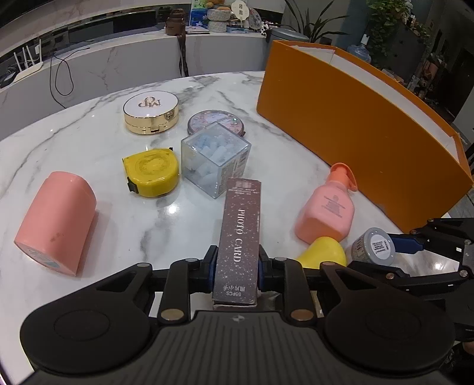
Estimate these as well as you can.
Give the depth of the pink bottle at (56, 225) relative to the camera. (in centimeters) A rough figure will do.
It's 12 cm away.
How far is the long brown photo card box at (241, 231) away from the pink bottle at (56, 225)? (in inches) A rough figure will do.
It comes to 5 in.
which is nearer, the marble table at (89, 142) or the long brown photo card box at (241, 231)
It looks like the long brown photo card box is nearer.
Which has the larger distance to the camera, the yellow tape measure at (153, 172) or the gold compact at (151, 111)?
The gold compact, I'd say.
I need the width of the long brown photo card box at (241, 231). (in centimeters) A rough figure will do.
Looks like 2 cm.
